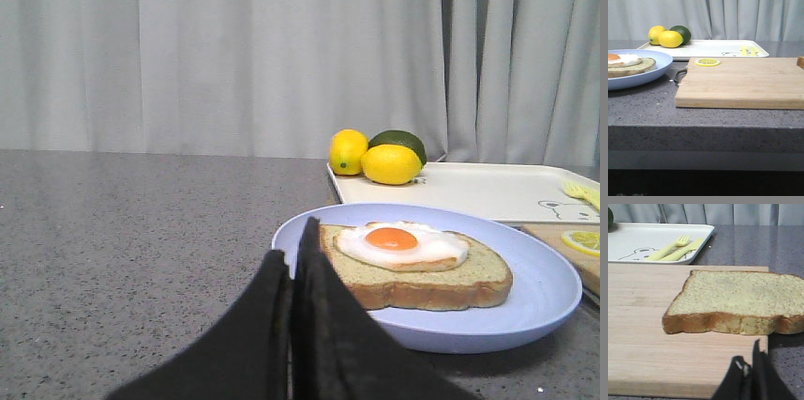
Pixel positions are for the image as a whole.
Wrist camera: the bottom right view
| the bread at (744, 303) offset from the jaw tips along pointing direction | 16.2cm |
